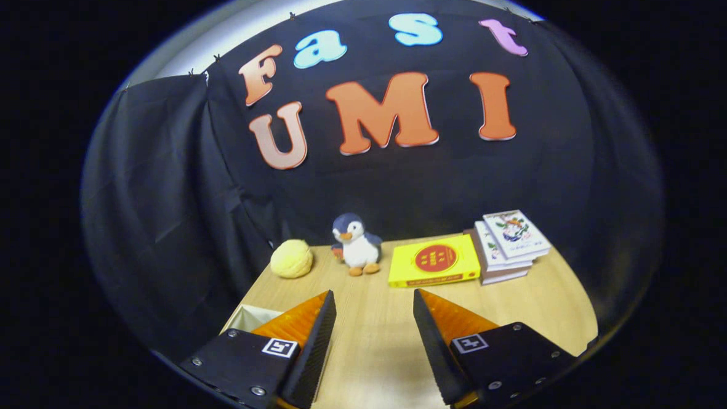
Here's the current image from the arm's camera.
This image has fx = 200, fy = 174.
1. Say the depth of the storage box at (250, 317). In centimeters, please.
37.2 cm
2. If I'm looking through this camera, how far away is the penguin toy at (355, 243) (centimeters)?
64.2 cm
3. Pixel (369, 323) is how far from the camera (centimeters)?
44.7 cm
4. what is distance of pixel (424, 353) to the camera
In centimeters, please.
31.8 cm
5. Length of the straight line joining the yellow plush ball at (291, 259) and the wooden table at (370, 351) (centimeters)?
44.8 cm
6. Of the wooden table at (370, 351) and the yellow plush ball at (291, 259), which is a longer way from the camera?
The yellow plush ball
